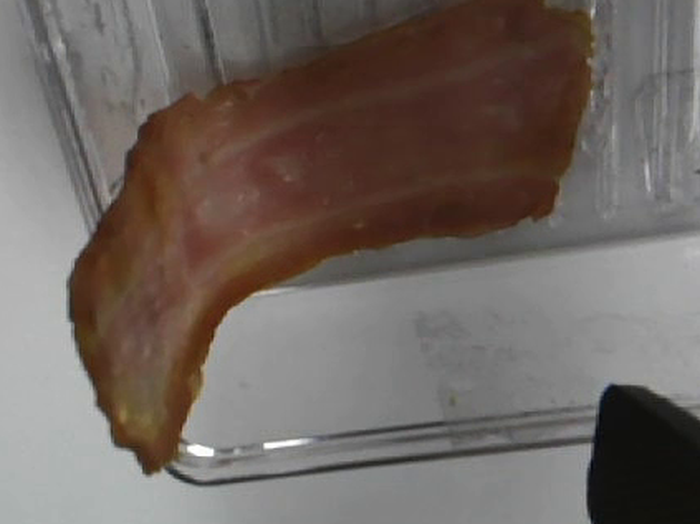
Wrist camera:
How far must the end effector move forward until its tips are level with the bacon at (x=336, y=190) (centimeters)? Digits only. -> 5.8
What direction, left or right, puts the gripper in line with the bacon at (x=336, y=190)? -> right
